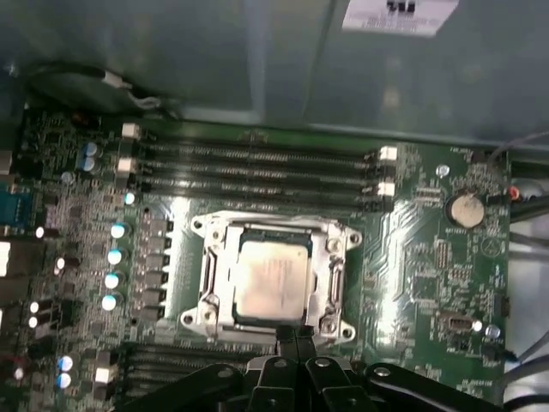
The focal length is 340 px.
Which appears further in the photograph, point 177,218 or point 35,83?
point 177,218

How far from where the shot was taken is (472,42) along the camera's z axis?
4.33 inches

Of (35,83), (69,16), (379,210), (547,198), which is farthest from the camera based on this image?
(547,198)

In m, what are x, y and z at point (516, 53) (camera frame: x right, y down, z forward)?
(0.082, -0.052, 0.113)

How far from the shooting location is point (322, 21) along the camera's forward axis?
0.353 feet

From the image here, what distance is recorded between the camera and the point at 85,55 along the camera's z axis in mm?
147

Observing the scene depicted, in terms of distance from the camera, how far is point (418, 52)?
11.9cm

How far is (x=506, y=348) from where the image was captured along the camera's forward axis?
0.215 metres

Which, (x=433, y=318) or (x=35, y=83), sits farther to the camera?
(x=433, y=318)

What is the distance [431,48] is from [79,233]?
0.667ft

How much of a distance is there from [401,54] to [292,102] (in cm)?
6.3

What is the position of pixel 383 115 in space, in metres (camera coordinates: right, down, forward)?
(0.059, -0.050, 0.180)

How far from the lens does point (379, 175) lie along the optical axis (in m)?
0.196

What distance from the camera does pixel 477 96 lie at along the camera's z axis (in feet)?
0.484

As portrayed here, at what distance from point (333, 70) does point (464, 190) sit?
4.86 inches

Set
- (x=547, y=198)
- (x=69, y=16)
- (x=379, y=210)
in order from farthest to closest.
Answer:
1. (x=547, y=198)
2. (x=379, y=210)
3. (x=69, y=16)

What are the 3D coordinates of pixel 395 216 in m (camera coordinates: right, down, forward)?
(0.075, 0.004, 0.207)

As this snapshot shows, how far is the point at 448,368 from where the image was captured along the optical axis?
0.200 m

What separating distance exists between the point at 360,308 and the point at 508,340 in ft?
0.335

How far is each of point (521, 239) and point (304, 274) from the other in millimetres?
148

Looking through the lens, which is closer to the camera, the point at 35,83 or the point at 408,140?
the point at 35,83

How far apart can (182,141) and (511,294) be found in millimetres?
231

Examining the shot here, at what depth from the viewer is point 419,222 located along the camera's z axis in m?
0.206
